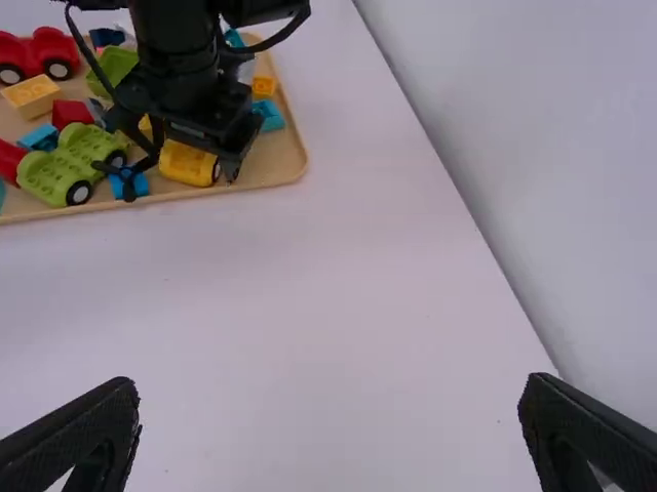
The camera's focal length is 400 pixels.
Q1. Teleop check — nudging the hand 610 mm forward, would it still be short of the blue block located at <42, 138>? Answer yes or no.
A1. no

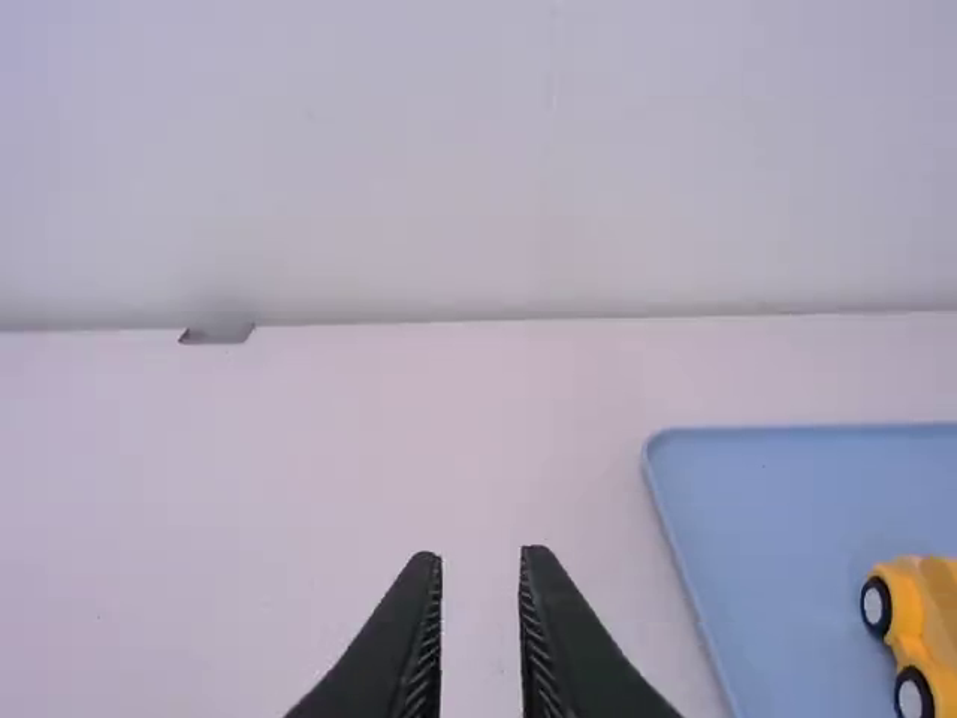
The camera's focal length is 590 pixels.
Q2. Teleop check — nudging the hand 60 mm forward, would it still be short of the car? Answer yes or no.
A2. yes

